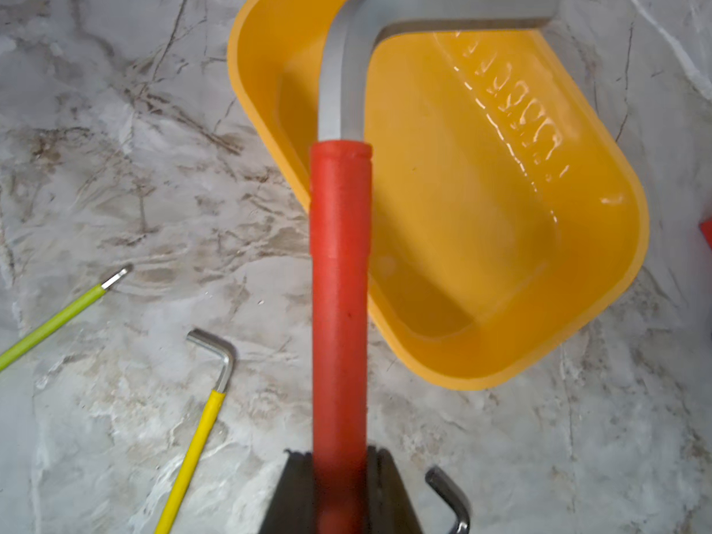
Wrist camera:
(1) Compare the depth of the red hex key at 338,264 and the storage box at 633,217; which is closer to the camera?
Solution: It looks like the red hex key is nearer.
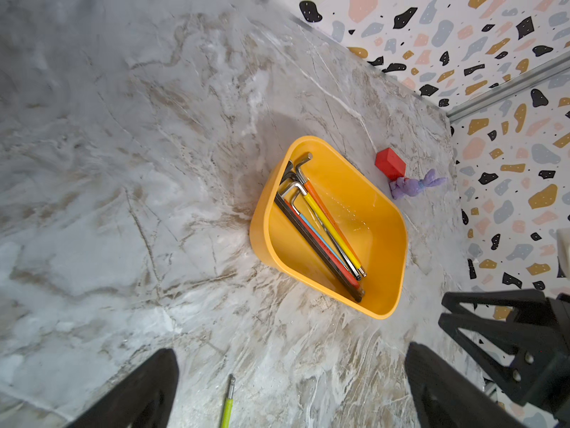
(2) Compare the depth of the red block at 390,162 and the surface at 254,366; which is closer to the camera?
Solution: It looks like the surface at 254,366 is nearer.
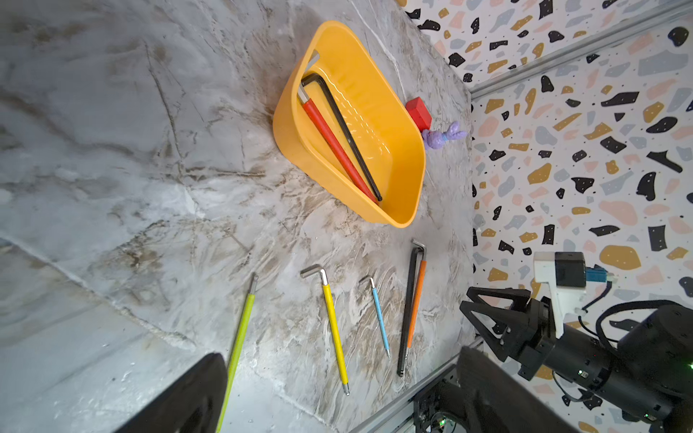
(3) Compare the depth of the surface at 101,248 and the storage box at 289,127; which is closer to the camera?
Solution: It looks like the surface at 101,248 is nearer.
